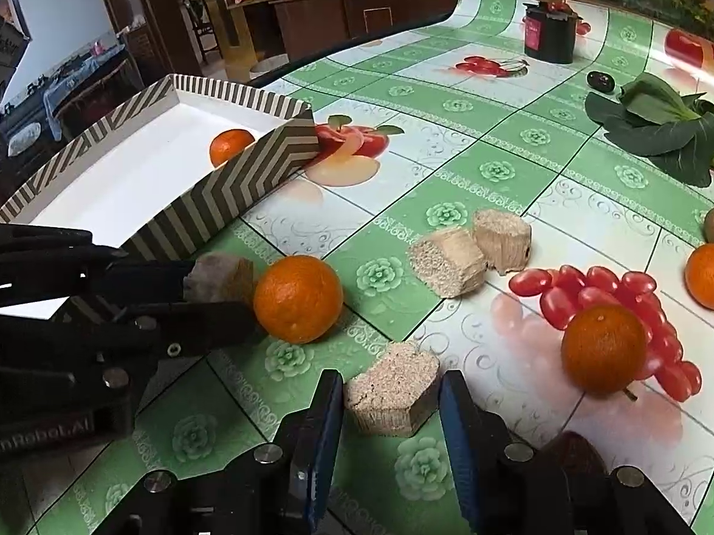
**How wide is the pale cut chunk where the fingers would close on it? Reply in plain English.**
A grasp on the pale cut chunk requires a jaw opening of about 1.3 in.

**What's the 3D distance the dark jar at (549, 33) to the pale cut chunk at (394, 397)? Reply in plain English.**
The vector from the dark jar to the pale cut chunk has a length of 15.2 in.

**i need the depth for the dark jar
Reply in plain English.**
The distance between the lens and the dark jar is 11.5 in.

